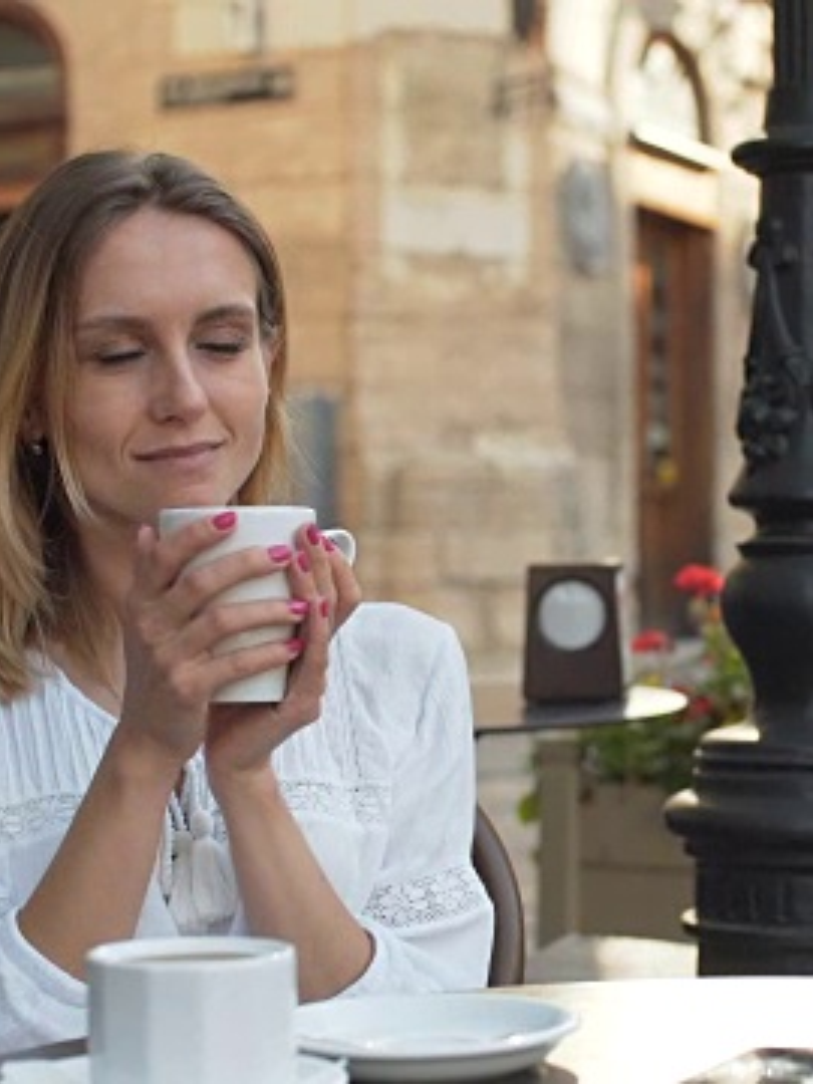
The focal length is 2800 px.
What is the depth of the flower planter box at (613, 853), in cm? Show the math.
Opposite edges: (546, 736), (546, 943)
True span ≈ 38.4 cm
Apparent span = 943 - 736 = 207 px
Depth = focal length · true span / apparent span = 2800 · 38.4 / 207 = 519.4 cm
